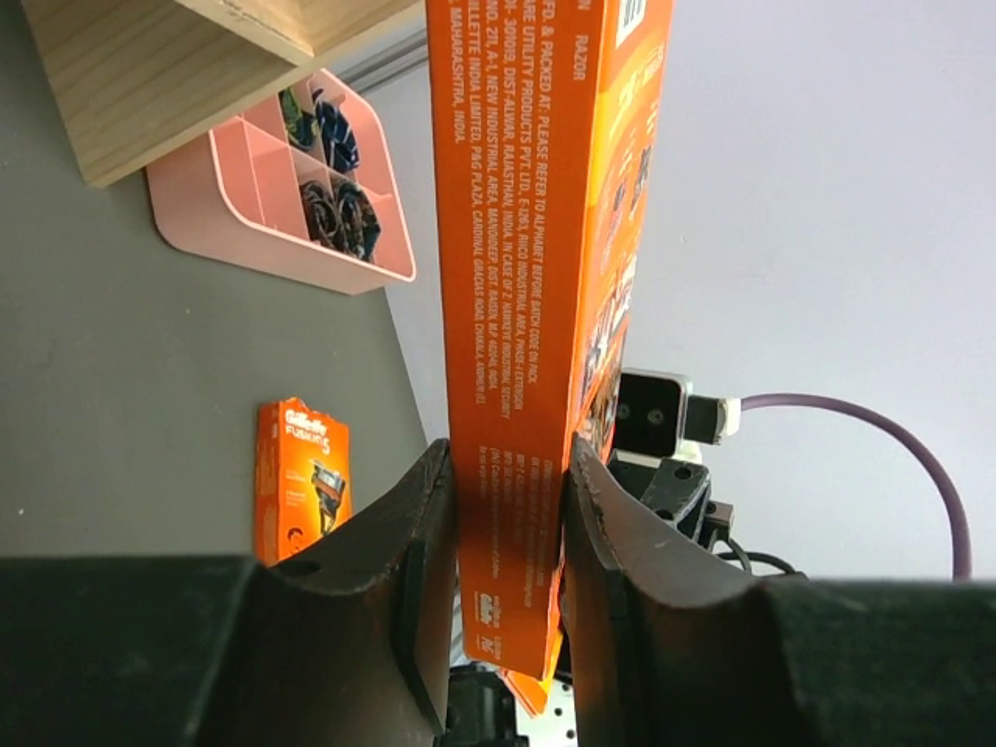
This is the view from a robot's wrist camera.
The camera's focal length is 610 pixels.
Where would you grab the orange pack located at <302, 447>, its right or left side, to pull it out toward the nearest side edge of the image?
left
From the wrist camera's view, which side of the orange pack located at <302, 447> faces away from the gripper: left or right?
left
